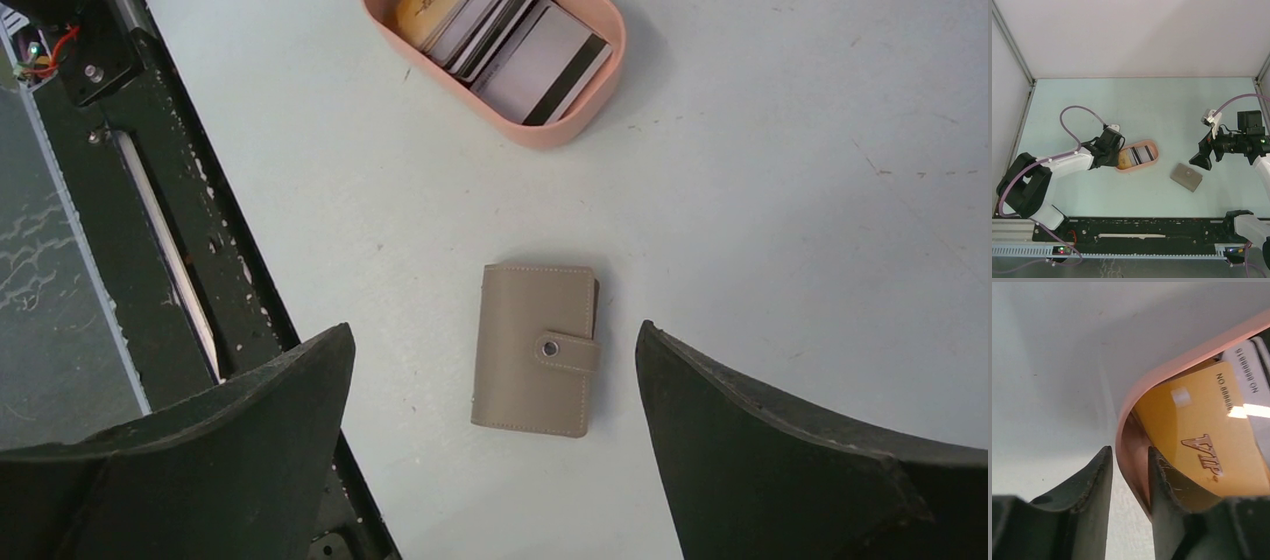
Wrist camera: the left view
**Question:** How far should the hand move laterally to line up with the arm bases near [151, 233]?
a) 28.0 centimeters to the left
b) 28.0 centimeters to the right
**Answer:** a) 28.0 centimeters to the left

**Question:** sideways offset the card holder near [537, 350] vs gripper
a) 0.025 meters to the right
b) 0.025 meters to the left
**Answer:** a) 0.025 meters to the right

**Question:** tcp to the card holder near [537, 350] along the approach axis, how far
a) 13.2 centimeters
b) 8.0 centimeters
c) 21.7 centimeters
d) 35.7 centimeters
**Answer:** b) 8.0 centimeters

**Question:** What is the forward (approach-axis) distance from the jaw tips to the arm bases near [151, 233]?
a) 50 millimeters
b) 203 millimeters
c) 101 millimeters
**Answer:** b) 203 millimeters

